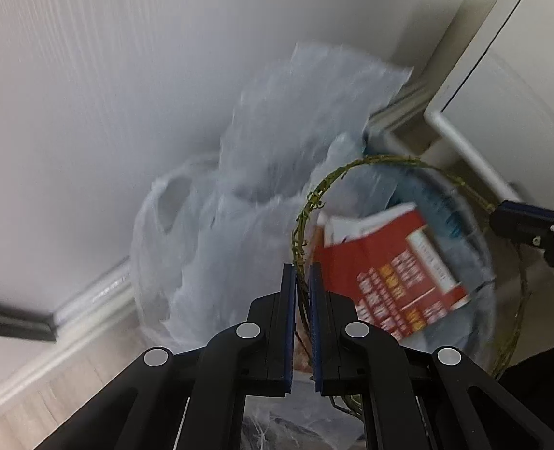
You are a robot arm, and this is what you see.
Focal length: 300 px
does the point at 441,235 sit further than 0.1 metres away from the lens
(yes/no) yes
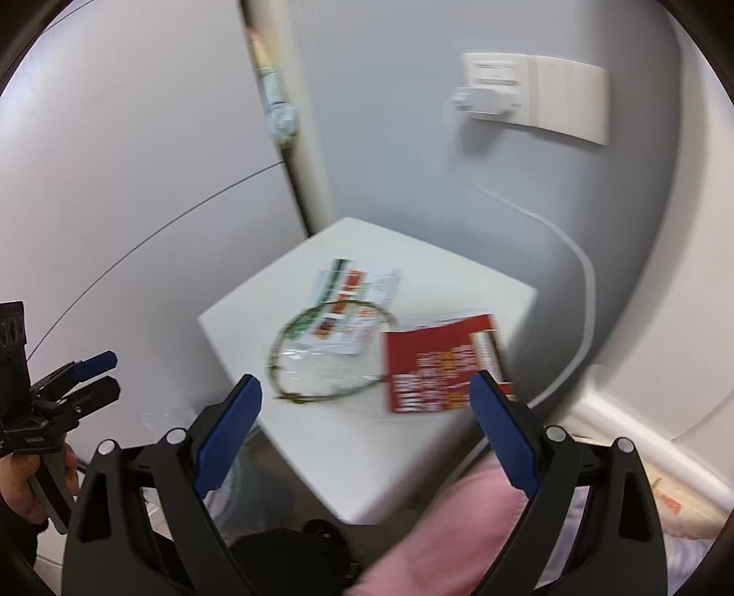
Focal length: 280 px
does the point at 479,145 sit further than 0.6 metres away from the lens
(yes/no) no
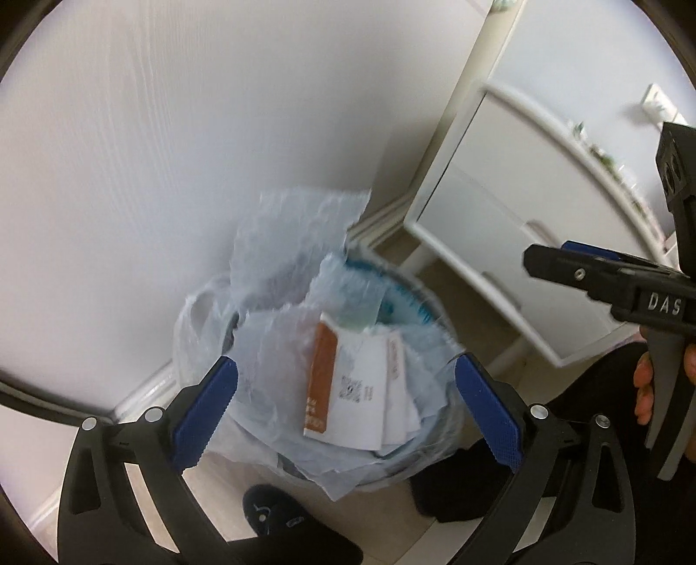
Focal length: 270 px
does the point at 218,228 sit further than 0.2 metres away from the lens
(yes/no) yes
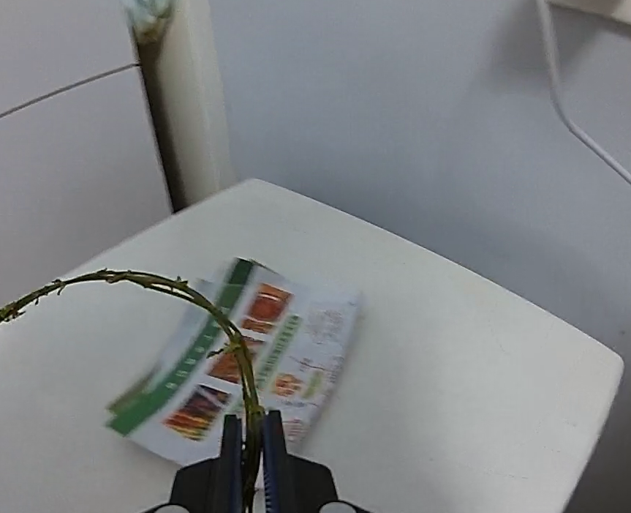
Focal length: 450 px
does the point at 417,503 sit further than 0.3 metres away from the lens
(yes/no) no
